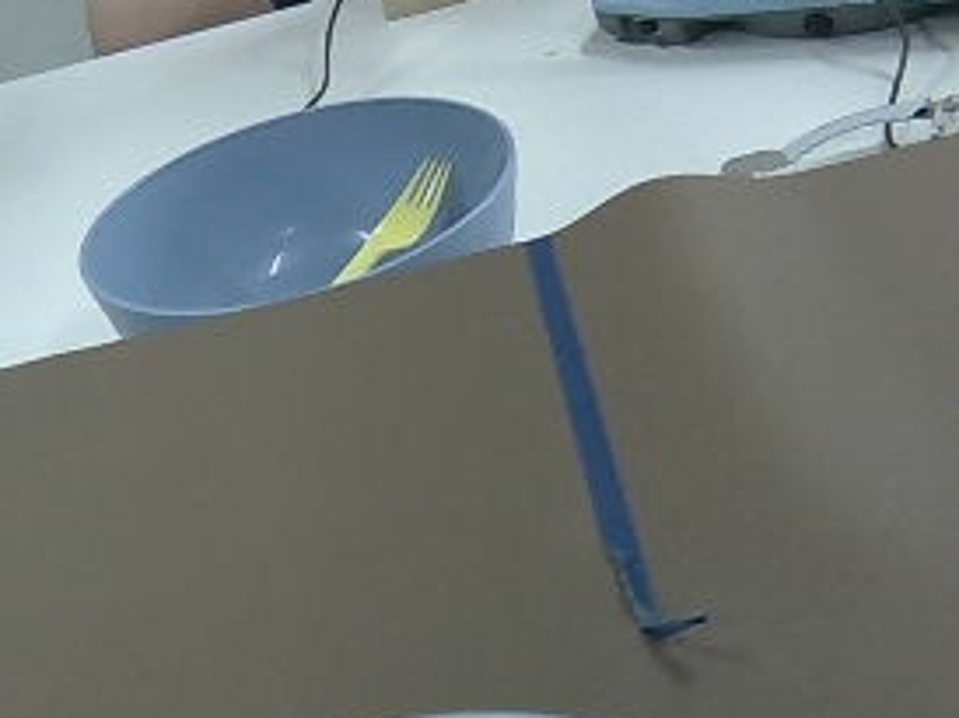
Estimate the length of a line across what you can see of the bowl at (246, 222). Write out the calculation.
Physical size ≈ 19.5 cm
Opposite edges: (81, 258), (513, 150)
Apparent size = √((513 − 81)² + (258 − 150)²) = 445 px
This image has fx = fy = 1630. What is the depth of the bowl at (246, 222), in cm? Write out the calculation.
Distance = focal length × physical size / apparent size = 1630 × 19.5 / 445 = 71.4 cm
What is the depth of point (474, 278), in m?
0.59
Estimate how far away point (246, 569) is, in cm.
48.4
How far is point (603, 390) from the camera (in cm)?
51.3
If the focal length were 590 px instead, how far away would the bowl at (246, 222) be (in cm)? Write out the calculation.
Distance = focal length × physical size / apparent size = 590 × 19.5 / 445 = 25.9 cm
